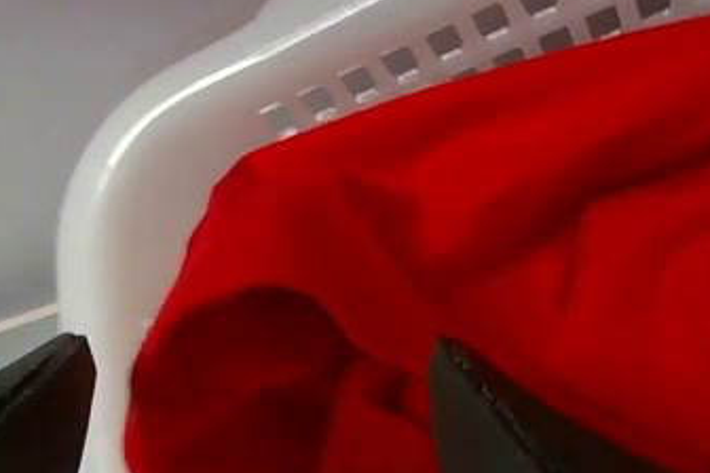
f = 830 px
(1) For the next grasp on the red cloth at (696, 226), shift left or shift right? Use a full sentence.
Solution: The side of the gripper that the red cloth is on is the right.
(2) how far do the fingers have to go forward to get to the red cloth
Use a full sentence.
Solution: The along-axis distance from the fingertips to the red cloth works out to 2.8 cm.
